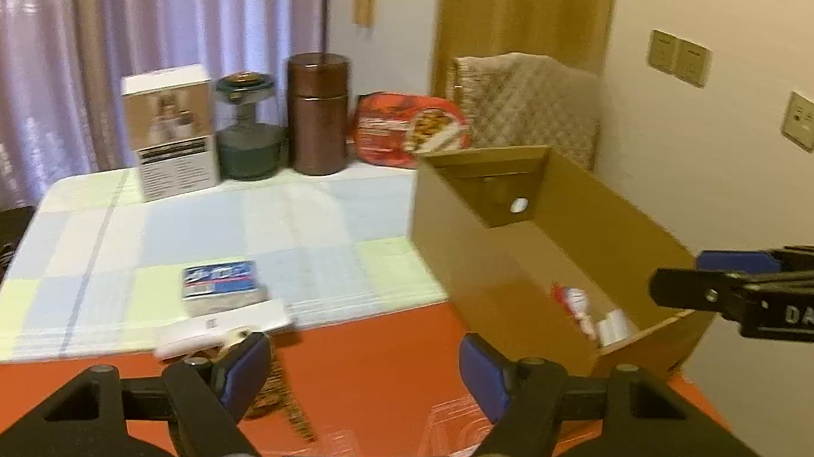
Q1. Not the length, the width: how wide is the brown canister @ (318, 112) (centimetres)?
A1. 10.1 centimetres.

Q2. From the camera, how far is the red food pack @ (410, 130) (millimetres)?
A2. 739 millimetres.

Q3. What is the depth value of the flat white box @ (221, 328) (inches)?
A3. 15.8 inches.

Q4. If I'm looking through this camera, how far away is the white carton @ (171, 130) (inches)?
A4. 23.2 inches.

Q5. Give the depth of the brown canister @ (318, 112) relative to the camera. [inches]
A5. 26.6 inches.

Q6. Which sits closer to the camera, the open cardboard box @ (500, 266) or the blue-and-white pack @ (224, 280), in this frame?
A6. The open cardboard box.

